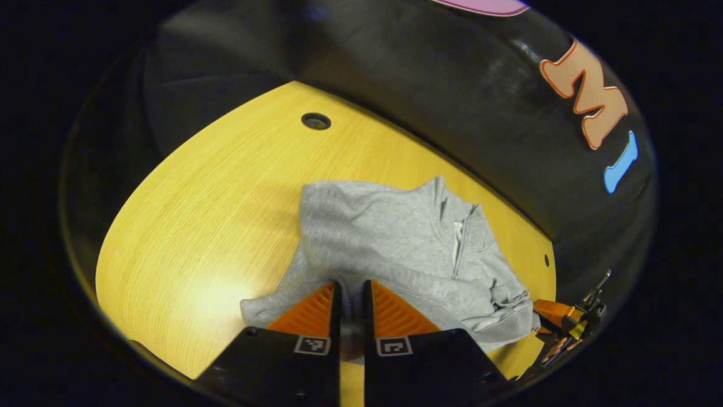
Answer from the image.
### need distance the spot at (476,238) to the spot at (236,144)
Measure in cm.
40.2

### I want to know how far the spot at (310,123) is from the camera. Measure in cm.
30.8

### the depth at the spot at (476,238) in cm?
28.5

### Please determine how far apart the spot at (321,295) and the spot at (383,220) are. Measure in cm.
15.3

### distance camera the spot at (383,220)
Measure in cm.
24.6

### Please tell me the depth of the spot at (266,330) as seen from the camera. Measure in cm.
6.1

